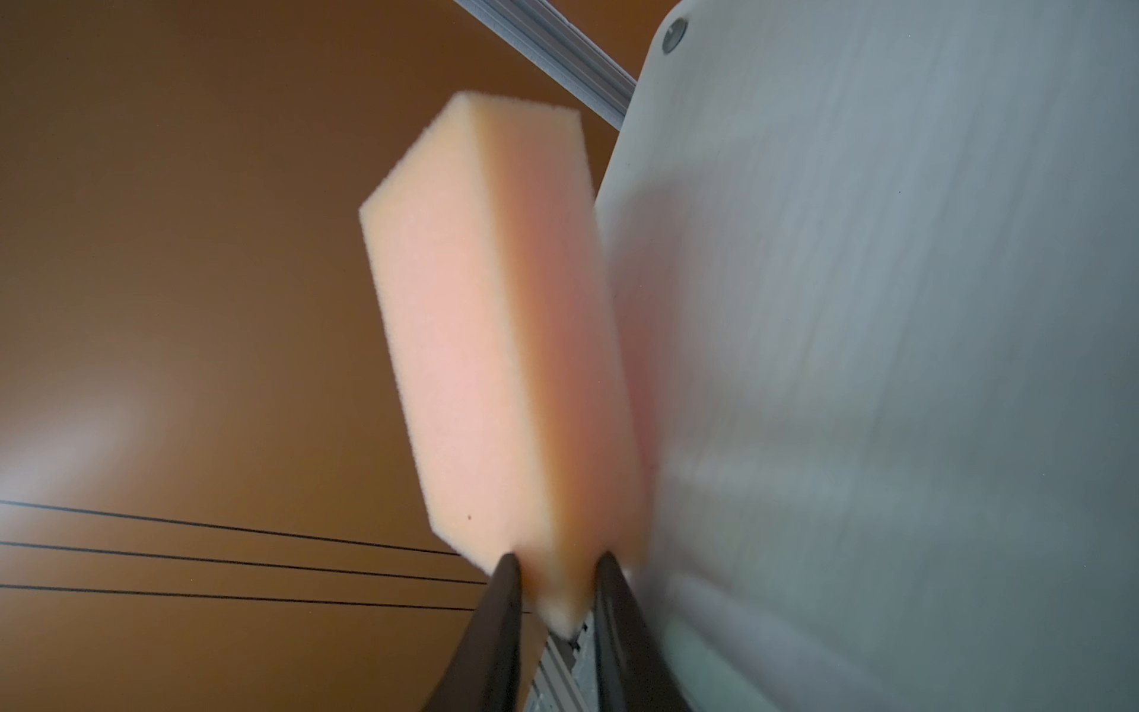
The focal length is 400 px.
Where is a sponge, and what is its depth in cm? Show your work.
Position in the image: (480, 226)
Opposite edges: (457, 95), (550, 629)
Apparent span = √((550 - 457)² + (629 - 95)²) = 542 px
True span ≈ 10.7 cm
Depth = focal length · true span / apparent span = 400 · 10.7 / 542 = 7.9 cm
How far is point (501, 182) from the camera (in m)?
0.08
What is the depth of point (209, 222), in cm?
39.2
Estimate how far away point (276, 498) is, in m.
0.45
